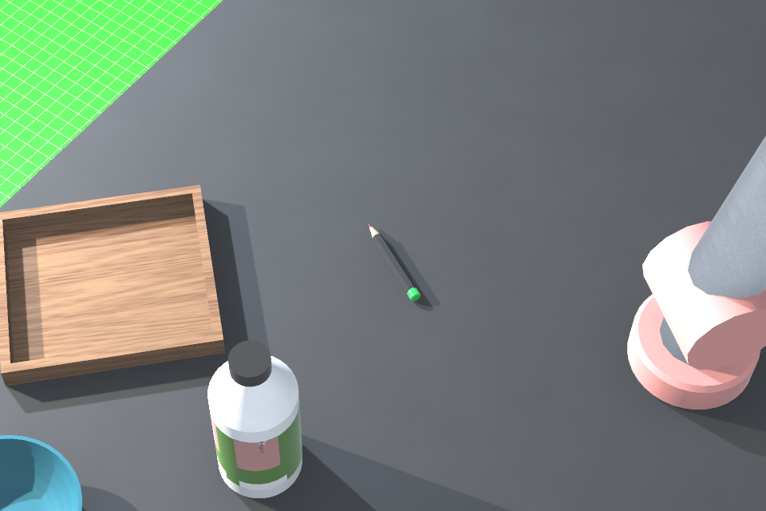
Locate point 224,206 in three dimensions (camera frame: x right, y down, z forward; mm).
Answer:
(-139, -43, 1301)

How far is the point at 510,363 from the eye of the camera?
121.5 centimetres

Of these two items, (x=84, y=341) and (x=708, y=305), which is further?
(x=84, y=341)

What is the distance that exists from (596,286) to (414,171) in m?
0.20

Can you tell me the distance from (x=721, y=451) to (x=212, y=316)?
421 mm

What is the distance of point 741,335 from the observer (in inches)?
44.10

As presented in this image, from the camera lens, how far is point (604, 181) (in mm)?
1324

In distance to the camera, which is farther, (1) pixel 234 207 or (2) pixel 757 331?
(1) pixel 234 207

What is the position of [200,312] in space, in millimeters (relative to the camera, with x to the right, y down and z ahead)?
(-151, 47, 1234)

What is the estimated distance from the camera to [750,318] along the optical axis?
1102mm

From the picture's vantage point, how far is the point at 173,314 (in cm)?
123.3

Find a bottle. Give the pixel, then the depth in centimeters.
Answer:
(256, 421), 105.1 centimeters

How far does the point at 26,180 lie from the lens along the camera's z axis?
2410mm

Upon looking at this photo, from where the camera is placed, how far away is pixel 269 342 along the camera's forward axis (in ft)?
4.01

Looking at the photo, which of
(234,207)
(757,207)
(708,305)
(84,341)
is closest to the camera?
(757,207)

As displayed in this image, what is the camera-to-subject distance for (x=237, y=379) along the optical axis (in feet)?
3.39

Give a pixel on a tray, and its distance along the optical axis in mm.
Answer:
[106,286], 1247 mm

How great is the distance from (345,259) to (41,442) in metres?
0.30

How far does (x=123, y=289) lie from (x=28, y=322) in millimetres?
82
